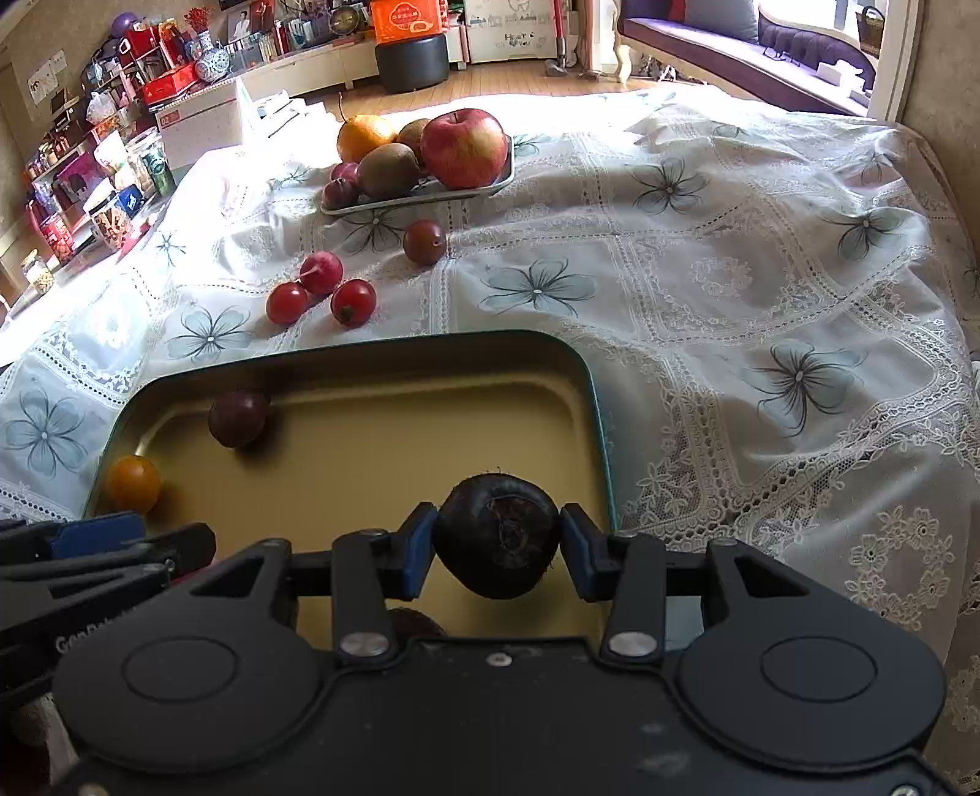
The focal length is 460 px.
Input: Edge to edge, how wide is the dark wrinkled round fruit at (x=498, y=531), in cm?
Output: 3.5 centimeters.
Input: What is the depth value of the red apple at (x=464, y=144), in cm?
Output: 33.2 centimeters.
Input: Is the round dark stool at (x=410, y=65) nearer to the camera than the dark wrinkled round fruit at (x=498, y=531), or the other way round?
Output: The dark wrinkled round fruit.
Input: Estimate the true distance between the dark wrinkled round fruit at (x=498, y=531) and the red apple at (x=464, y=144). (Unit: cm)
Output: 32.6 centimeters.
